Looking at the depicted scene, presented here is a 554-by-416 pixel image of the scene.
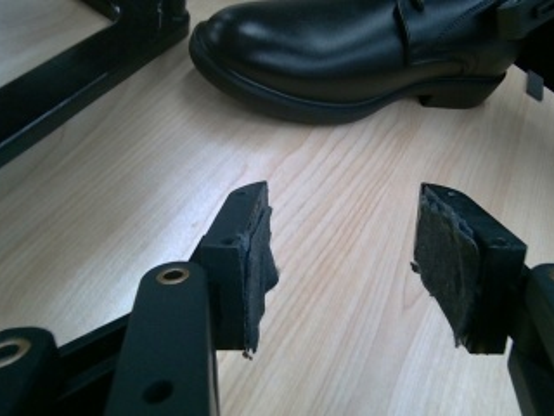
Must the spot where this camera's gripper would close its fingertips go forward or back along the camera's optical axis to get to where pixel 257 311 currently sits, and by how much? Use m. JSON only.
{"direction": "back", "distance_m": 0.020}

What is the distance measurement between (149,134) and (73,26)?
0.095 meters

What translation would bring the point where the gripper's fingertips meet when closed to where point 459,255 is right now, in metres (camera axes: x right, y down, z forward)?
(0.022, 0.009, -0.029)

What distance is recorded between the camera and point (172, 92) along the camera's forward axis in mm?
249

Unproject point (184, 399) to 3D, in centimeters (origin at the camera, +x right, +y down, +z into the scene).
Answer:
(-1.2, 2.4, 4.8)

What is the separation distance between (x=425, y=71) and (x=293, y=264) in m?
0.170

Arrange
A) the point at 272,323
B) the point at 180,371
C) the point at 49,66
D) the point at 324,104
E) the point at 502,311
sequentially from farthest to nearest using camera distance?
the point at 324,104
the point at 49,66
the point at 272,323
the point at 502,311
the point at 180,371

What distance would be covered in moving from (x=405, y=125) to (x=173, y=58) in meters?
0.184

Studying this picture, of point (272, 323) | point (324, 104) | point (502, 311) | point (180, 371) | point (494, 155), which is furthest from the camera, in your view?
point (494, 155)

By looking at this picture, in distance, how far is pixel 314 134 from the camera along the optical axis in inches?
10.49

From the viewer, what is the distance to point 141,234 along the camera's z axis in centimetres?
19.9

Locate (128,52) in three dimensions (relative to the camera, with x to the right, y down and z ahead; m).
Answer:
(-0.092, -0.096, 0.241)

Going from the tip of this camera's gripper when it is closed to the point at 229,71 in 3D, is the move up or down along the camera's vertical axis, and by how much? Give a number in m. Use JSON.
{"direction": "up", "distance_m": 0.083}

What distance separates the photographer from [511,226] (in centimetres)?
28.1

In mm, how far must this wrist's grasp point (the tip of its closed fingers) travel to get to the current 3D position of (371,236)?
136

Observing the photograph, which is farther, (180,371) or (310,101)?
(310,101)

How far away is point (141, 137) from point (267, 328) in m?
0.131

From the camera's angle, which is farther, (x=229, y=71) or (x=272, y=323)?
(x=229, y=71)

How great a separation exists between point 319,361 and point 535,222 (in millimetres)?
225

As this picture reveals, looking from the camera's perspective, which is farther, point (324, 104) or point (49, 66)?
point (324, 104)

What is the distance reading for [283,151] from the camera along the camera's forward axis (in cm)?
25.1

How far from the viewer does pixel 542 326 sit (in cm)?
6.1

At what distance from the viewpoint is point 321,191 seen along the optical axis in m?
0.244

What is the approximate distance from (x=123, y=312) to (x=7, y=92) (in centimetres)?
13.0

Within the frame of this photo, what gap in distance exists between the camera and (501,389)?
21.1 centimetres

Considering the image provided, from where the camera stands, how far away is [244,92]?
0.233m

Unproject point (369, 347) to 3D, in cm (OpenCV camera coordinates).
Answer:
(5.1, 7.6, 20.2)
